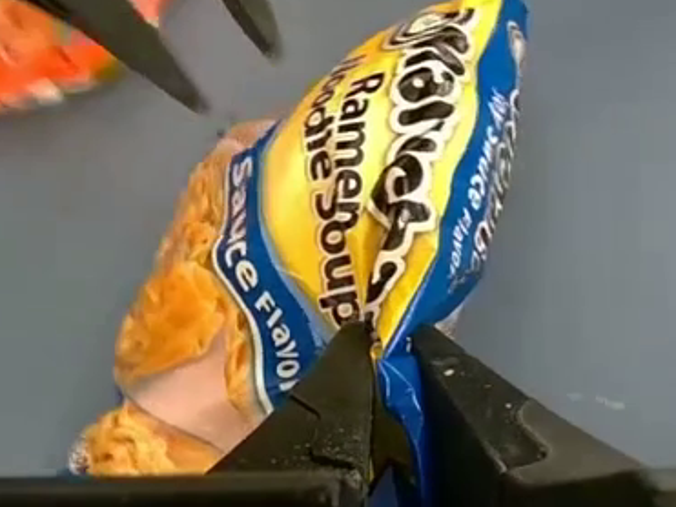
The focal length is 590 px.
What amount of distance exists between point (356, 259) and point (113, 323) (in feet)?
0.374

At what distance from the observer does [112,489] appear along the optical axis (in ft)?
0.116

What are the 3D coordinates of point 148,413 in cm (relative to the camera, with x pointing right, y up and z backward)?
(-4.0, -3.4, -12.7)

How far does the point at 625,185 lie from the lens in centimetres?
16.2

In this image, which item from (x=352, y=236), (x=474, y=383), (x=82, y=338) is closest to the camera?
(x=474, y=383)

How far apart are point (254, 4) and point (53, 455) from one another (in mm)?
134

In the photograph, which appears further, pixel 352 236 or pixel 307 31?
pixel 307 31

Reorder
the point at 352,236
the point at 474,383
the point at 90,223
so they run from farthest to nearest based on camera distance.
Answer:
the point at 90,223 > the point at 352,236 > the point at 474,383

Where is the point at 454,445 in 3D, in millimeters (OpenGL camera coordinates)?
(14, -24, -73)

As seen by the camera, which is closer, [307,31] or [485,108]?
[485,108]

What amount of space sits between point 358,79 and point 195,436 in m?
0.080

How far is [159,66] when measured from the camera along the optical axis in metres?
0.139

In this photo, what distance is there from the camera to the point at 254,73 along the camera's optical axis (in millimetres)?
235

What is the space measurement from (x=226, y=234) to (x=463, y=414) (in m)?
0.071

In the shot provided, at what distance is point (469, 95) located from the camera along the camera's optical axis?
11.6 cm

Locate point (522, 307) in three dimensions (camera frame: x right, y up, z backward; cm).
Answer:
(4.7, -1.4, -15.2)

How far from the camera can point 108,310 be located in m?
0.192

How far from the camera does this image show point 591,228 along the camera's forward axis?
158 mm

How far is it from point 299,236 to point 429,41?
5.1 centimetres

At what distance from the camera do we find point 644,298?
0.144 m

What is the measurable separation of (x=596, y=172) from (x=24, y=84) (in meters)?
0.226

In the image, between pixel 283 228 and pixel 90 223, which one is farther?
pixel 90 223

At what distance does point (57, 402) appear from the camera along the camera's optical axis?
0.179 metres
